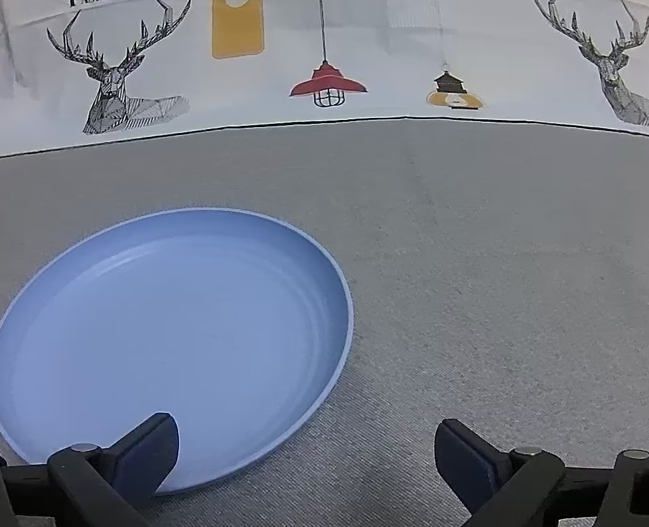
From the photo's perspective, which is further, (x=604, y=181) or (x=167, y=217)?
(x=604, y=181)

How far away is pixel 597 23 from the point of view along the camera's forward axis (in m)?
0.519

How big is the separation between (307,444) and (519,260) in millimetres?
187

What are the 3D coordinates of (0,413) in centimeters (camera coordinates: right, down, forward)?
(-15.6, 6.9, 19.1)

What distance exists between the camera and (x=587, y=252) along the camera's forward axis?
312 mm

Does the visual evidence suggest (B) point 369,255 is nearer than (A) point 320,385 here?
No

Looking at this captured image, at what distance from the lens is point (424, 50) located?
525 millimetres

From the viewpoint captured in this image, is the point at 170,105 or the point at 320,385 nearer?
the point at 320,385

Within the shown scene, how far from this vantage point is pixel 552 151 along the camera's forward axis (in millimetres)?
426

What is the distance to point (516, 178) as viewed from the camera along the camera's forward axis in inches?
15.17

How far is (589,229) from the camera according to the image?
332 millimetres

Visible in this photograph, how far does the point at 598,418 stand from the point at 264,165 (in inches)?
12.37

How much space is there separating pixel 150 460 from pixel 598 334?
249 mm

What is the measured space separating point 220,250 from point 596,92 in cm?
49.9

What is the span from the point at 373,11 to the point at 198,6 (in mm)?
205

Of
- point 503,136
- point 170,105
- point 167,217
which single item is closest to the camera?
point 167,217

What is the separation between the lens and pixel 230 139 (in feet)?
1.463

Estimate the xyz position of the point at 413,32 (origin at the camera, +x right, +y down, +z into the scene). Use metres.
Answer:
(0.104, -0.270, 0.523)

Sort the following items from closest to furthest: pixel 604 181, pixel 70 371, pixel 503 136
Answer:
pixel 70 371 → pixel 604 181 → pixel 503 136

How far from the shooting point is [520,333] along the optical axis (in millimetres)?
258

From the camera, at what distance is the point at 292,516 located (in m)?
0.182

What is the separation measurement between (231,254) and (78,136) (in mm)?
306

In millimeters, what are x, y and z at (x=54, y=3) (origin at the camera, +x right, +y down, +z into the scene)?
(-339, -344, 498)
